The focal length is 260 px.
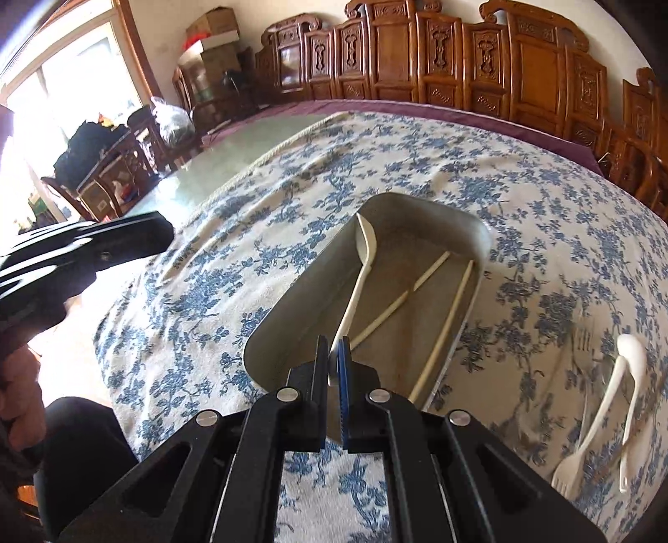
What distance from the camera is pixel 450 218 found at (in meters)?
0.22

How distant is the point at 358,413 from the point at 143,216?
12.9cm

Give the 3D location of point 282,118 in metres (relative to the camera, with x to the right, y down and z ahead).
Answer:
(-0.161, -0.532, 0.706)

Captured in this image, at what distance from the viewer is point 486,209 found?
275mm

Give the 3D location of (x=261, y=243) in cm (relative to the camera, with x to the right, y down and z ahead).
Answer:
(-9.0, -4.8, 31.5)

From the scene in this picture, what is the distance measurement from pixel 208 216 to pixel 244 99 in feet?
5.14

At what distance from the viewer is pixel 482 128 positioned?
699 millimetres

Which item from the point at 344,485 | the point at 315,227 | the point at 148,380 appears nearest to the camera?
the point at 344,485

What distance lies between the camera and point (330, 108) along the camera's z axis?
1.06 meters

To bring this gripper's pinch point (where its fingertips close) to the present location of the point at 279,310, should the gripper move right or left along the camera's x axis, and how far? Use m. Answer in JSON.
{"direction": "left", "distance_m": 0.040}

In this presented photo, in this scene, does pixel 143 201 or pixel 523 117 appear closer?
pixel 143 201

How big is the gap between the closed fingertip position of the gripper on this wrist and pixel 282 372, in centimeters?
9.3

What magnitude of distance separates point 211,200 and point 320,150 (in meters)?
0.23

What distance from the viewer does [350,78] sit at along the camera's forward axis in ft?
3.55

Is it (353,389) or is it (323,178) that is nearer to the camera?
(353,389)

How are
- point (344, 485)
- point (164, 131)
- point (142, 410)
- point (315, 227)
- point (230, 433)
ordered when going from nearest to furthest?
1. point (230, 433)
2. point (344, 485)
3. point (142, 410)
4. point (315, 227)
5. point (164, 131)

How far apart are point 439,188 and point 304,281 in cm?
24.5

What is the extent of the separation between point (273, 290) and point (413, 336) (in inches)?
5.72

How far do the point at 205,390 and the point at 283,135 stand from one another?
602mm

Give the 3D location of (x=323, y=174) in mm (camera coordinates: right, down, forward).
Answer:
(-15, -174, 393)

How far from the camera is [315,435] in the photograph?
0.07m

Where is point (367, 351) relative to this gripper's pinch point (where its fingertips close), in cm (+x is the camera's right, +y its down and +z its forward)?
(2.7, 2.0, 7.4)

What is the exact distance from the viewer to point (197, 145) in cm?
137.4

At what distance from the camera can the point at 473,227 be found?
204 millimetres

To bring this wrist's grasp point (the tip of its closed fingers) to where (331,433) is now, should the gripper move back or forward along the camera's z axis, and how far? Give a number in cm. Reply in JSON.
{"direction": "forward", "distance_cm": 3.7}

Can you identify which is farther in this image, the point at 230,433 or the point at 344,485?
the point at 344,485

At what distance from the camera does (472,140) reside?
40.6 cm
